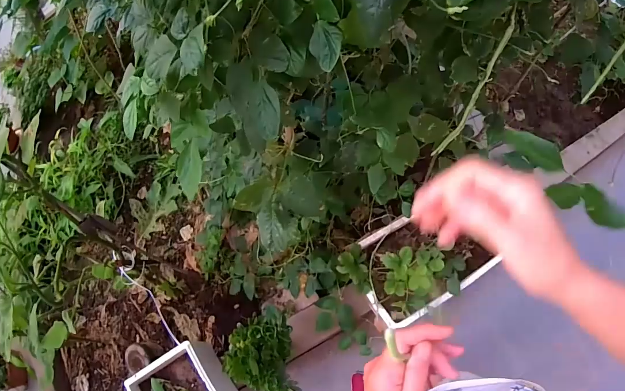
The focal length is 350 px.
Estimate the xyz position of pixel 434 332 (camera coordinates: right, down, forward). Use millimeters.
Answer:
(100, 121, 279)

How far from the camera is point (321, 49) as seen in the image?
38.4 cm

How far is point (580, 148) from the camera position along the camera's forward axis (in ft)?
4.401

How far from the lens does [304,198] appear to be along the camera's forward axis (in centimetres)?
75.8

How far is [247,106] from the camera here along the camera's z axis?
1.474 ft

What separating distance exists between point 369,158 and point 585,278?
58.5 centimetres

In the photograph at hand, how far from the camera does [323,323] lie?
3.871 ft

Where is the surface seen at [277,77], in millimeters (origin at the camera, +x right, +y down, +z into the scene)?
(-66, -195, 574)

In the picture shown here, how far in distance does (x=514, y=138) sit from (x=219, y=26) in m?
0.448

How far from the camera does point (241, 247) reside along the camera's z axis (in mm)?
1436

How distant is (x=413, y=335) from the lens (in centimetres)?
27.9

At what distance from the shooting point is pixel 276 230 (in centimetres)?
73.7

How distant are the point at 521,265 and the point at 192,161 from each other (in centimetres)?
44.6

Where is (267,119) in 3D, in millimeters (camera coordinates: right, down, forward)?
(-58, -92, 432)

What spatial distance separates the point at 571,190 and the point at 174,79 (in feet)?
1.985

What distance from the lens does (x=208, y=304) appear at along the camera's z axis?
1.404m
